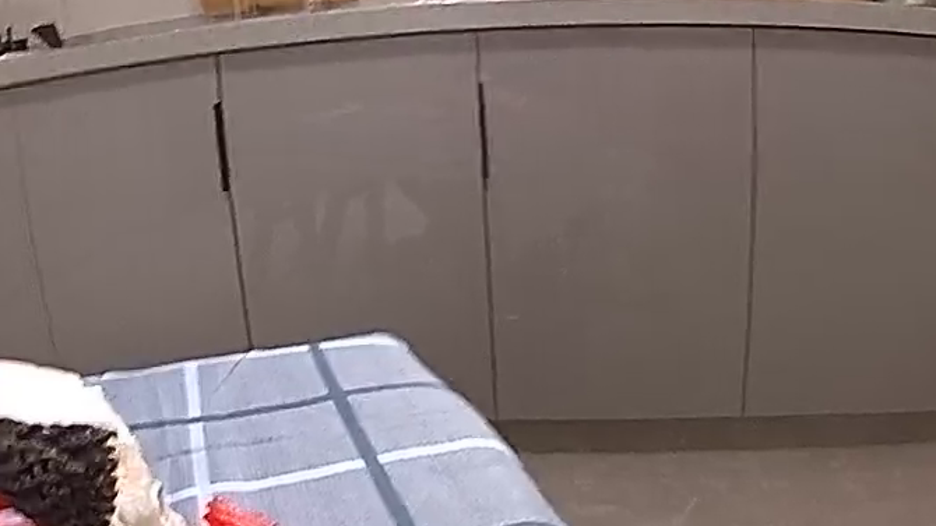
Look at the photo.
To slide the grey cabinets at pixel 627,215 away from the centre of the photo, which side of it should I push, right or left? Left
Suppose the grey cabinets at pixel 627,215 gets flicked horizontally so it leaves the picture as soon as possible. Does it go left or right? Right
